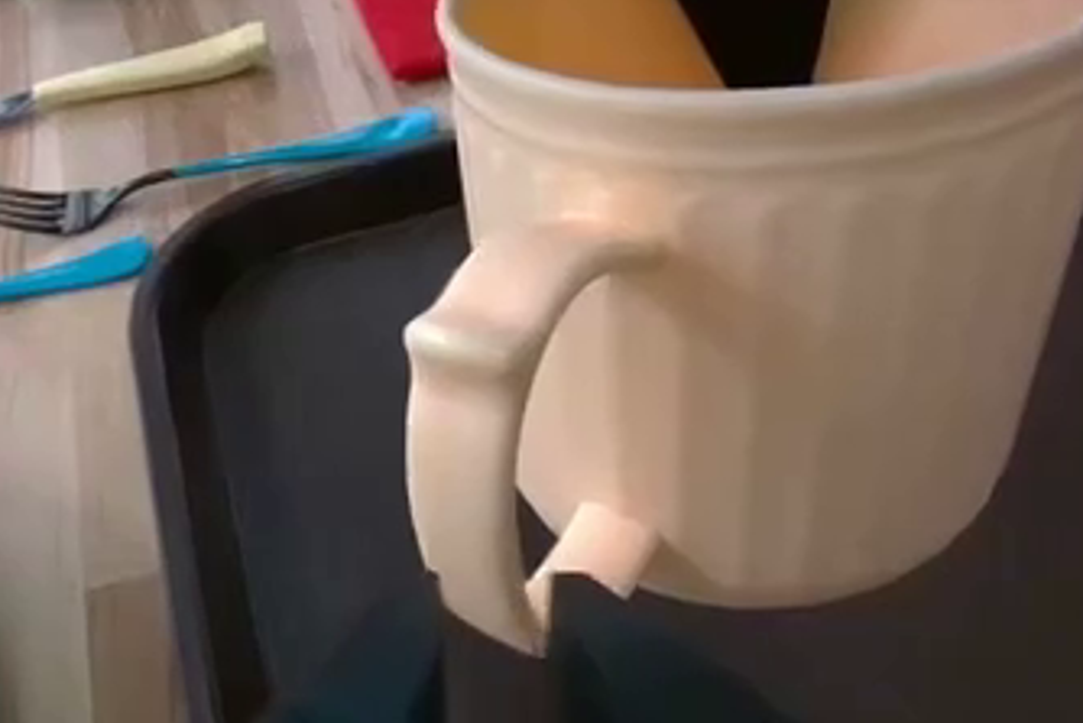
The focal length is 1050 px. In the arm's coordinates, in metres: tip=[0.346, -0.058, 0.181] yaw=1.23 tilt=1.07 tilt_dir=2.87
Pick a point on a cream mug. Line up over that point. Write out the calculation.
Cream mug: pixel (796, 244)
Going straight down, the gripper lands: below the image
Error right in the image ≈ 0.035 m
Error up in the image ≈ 0.036 m
Image right, in the arm's axes = (cos(yaw), sin(yaw)) = (cos(1.23), sin(1.23)) = (0.334, 0.942)
Image up, in the arm's axes = (-sin(yaw), cos(yaw)) = (-0.942, 0.334)
Move = error right × image right + error up × image up = 0.035 × (0.334, 0.942) + 0.036 × (-0.942, 0.334) = (-0.022, 0.045) m
Goal = tip + move = (0.346, -0.058) + (-0.022, 0.045) = (0.324, -0.013) m
Distance to move = √((-0.022)² + 0.045²) = 0.050 m
Lined up already (within 0.02 m)? 0.050 ≥ 0.02, so no
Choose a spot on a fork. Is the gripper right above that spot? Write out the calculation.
Fork: pixel (163, 179)
Going straight down, the gripper lands: below the image
Error right in the image ≈ -0.139 m
Error up in the image ≈ 0.322 m
Image right, in the arm's axes = (cos(yaw), sin(yaw)) = (cos(1.23), sin(1.23)) = (0.334, 0.942)
Image up, in the arm's axes = (-sin(yaw), cos(yaw)) = (-0.942, 0.334)
Move = error right × image right + error up × image up = -0.139 × (0.334, 0.942) + 0.322 × (-0.942, 0.334) = (-0.350, -0.023) m
Goal = tip + move = (0.346, -0.058) + (-0.350, -0.023) = (-0.004, -0.081) m
Distance to move = √((-0.350)² + (-0.023)²) = 0.351 m
Lined up (within 0.02 m)? 0.351 ≥ 0.02, so no
